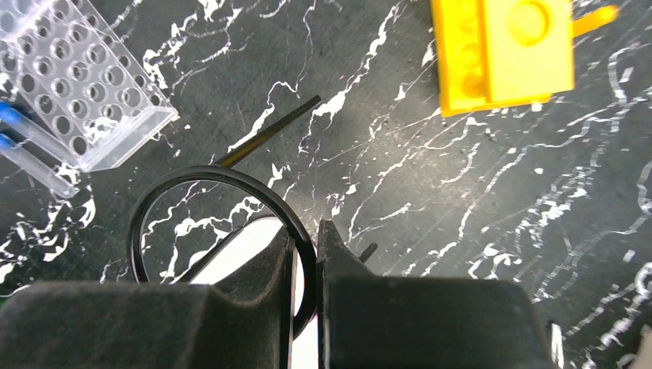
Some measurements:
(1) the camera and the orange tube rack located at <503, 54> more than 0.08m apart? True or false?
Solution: true
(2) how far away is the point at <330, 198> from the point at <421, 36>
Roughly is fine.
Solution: 0.14m
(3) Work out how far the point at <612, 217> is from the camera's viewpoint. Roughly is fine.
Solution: 0.26m
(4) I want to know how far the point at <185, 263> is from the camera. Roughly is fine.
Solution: 0.29m
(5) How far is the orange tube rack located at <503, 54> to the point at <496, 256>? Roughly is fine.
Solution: 0.17m
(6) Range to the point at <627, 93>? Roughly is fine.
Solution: 0.24m
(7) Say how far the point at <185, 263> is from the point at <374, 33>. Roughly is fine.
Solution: 0.25m
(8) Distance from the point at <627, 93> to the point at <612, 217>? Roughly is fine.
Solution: 0.10m
